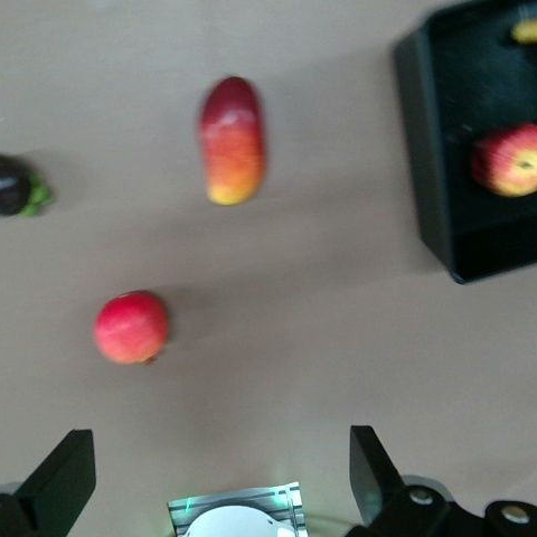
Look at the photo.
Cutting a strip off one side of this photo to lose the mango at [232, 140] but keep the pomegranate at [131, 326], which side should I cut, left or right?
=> right
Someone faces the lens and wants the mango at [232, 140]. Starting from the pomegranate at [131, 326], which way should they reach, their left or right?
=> left
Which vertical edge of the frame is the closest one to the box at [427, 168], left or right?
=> right
